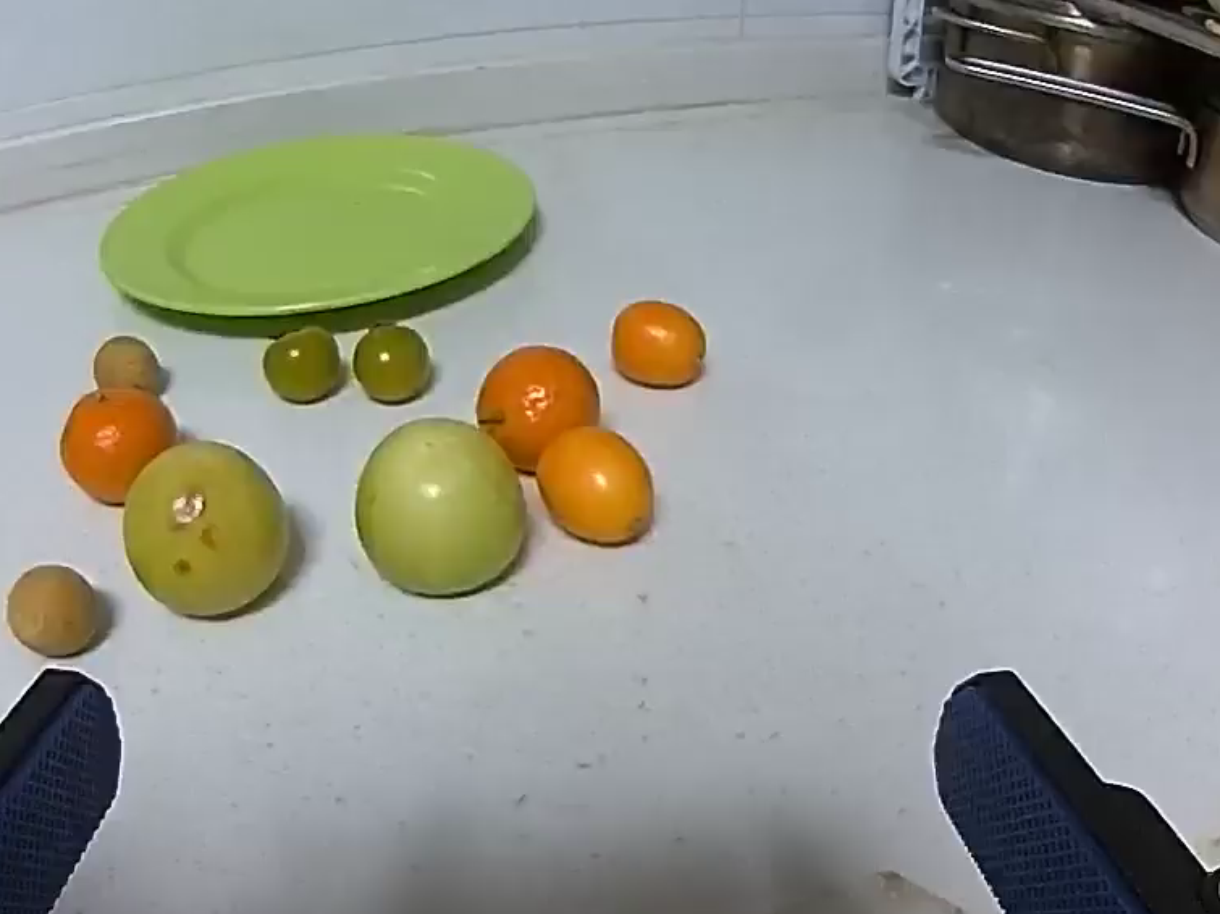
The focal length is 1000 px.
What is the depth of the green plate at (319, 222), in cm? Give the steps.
Actual size ≈ 22.0 cm
Edge pixels: (101, 251), (534, 199)
Size in the image = √((534 − 101)² + (251 − 199)²) = 436 px
Depth = focal length × actual size / size in the image = 1000 × 22.0 / 436 = 50.5 cm
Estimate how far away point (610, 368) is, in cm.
39.1
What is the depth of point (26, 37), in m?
0.539
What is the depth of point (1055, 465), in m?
0.328
